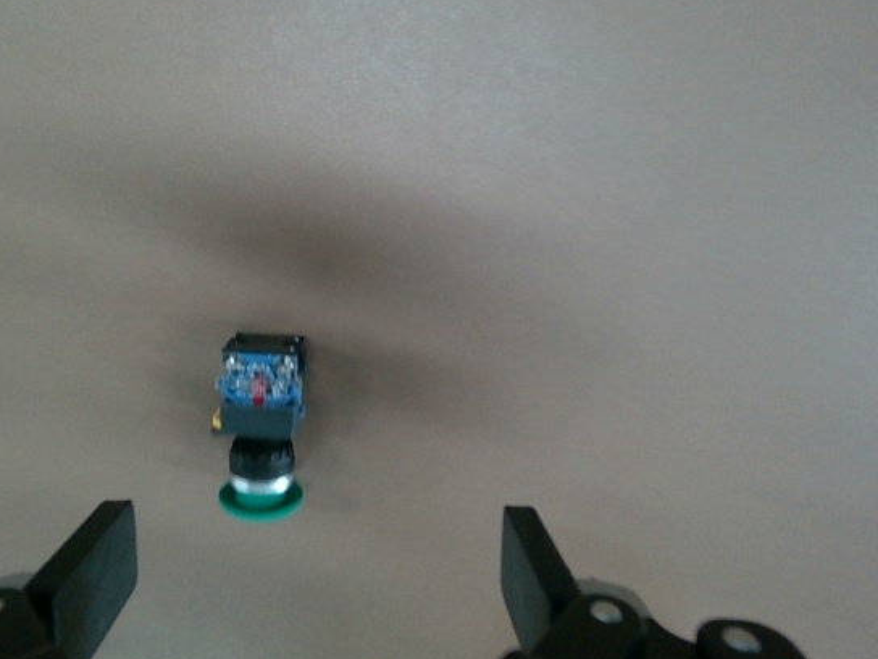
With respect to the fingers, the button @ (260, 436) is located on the left.
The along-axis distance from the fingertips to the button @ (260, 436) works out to 10 centimeters.
